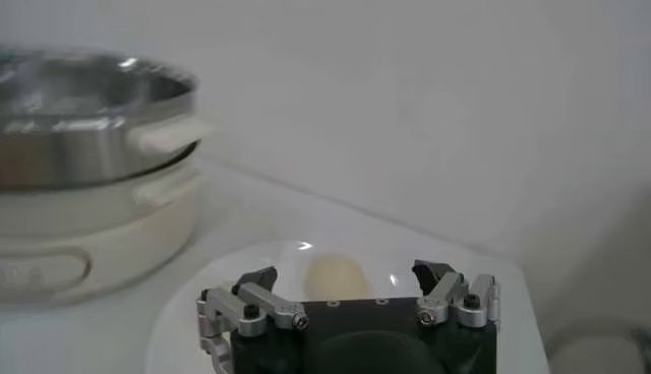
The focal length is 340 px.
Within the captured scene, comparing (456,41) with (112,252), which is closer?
(112,252)

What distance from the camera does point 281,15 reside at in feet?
1.79

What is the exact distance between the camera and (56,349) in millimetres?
324

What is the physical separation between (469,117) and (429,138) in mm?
66

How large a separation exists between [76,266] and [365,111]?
1.446 feet

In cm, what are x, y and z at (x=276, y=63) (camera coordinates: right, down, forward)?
(-9.2, -22.1, 58.4)

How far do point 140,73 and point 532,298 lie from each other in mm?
734

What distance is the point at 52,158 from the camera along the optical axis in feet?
0.95

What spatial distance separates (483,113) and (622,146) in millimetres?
183

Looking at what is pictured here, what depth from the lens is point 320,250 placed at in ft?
1.67

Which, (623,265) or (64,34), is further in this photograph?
(64,34)

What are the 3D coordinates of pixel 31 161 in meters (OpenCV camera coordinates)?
(-0.253, -0.025, 0.284)

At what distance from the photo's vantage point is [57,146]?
0.29 meters

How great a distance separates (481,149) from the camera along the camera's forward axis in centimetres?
52.1

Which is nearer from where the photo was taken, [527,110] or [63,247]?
[63,247]

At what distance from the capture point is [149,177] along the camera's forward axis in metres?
0.35

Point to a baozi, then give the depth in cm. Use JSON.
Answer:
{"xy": [335, 276], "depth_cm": 43.4}

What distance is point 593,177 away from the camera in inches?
18.96
